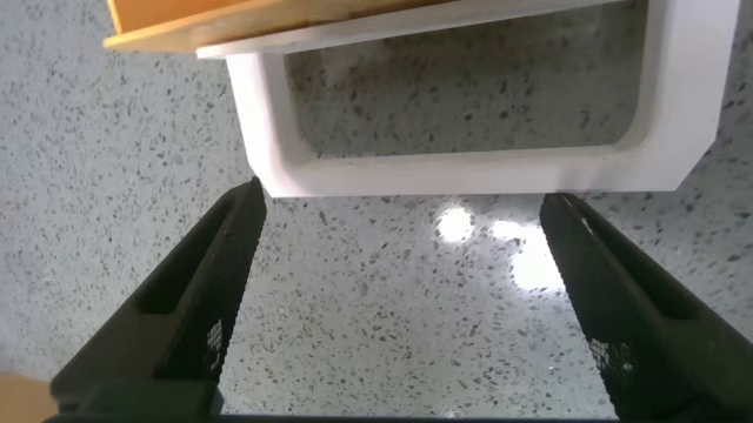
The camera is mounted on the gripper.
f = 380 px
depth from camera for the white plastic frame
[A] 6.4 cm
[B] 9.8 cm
B
